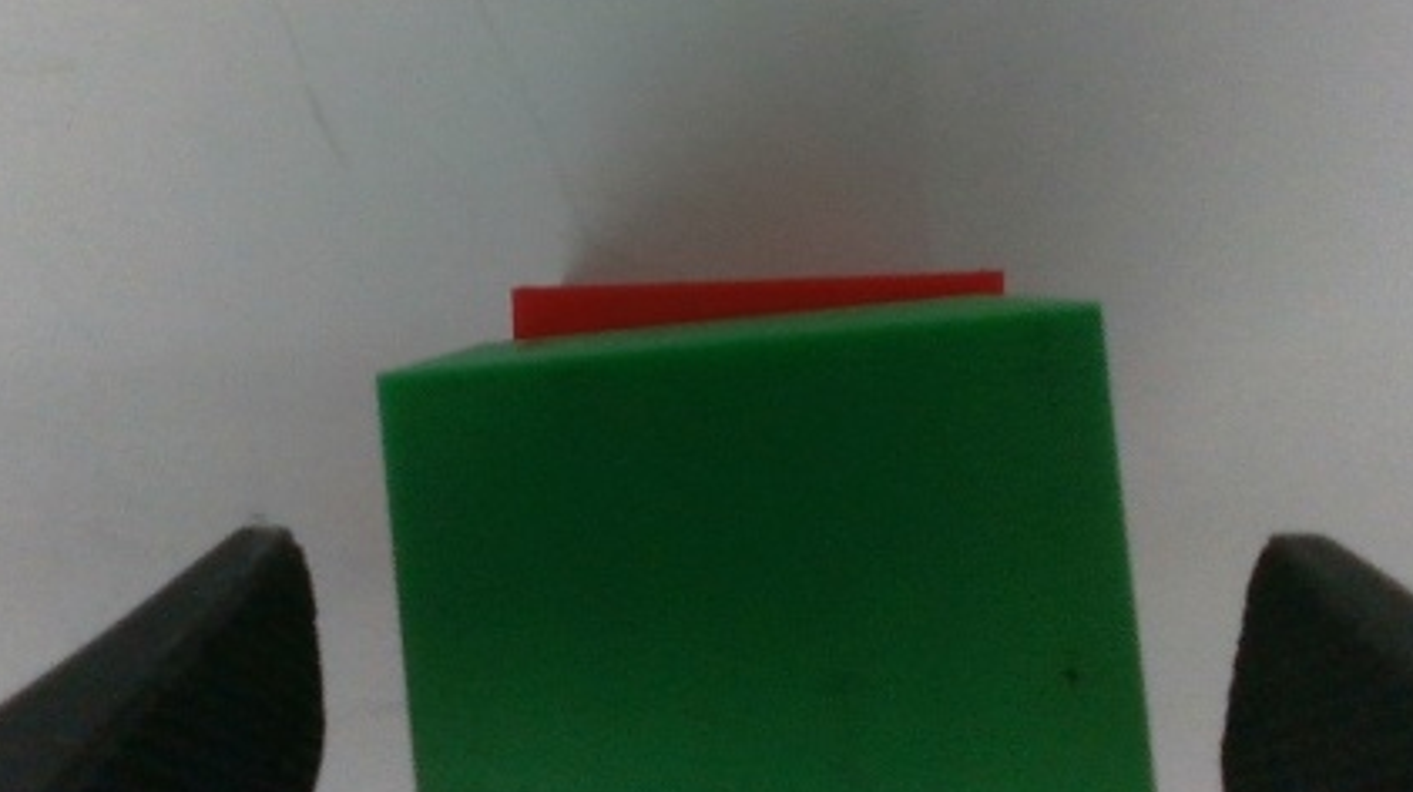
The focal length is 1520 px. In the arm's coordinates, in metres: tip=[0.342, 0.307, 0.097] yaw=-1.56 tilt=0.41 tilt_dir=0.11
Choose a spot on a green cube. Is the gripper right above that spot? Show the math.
Green cube: at (766, 578)
Going straight down, the gripper lands at: (766, 659)
Gap right in the picture ≈ 0.000 m
Gap up in the picture ≈ 0.007 m
Picture right, in the arm's axes = (cos(yaw), sin(yaw)) = (cos(-1.56), sin(-1.56)) = (0.011, -1.000)
Picture up, in the arm's axes = (-sin(yaw), cos(yaw)) = (1.000, 0.011)
Move = gap right × picture right + gap up × picture up = 0.000 × (0.011, -1.000) + 0.007 × (1.000, 0.011) = (0.007, 0.000) m
New position = tip + move = (0.342, 0.307) + (0.007, 0.000) = (0.349, 0.307) m
Distance to move = √(0.007² + 0.000²) = 0.007 m
Lined up (within 0.02 m)? 0.007 < 0.02, so yes
